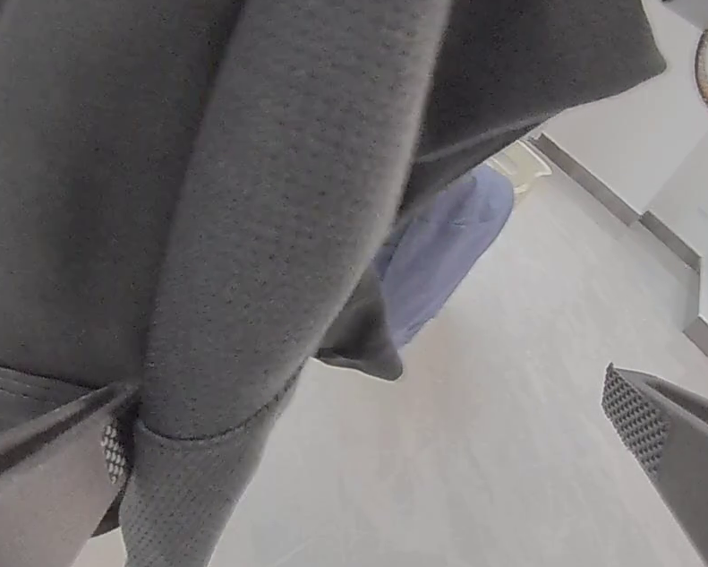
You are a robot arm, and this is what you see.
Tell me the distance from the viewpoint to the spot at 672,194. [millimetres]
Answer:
roughly 2072 millimetres
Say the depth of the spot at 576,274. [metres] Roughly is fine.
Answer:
roughly 1.42 metres
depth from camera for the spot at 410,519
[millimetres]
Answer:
roughly 623 millimetres
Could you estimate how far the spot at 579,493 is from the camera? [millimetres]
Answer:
roughly 784 millimetres
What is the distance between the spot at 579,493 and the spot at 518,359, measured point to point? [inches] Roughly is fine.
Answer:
roughly 12 inches
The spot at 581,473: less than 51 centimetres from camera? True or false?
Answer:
false
